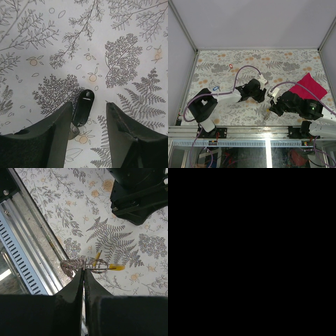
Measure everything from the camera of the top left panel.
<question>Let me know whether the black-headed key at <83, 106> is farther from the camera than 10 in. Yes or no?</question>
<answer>No</answer>
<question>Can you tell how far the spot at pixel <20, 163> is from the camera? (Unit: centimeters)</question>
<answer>5.3 cm</answer>
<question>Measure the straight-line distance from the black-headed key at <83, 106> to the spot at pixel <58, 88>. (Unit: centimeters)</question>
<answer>3.8 cm</answer>
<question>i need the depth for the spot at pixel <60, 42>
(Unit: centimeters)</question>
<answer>17.5 cm</answer>
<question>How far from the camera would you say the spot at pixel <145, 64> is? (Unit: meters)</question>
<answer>0.197 m</answer>
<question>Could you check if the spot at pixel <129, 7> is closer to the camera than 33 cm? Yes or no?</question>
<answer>Yes</answer>
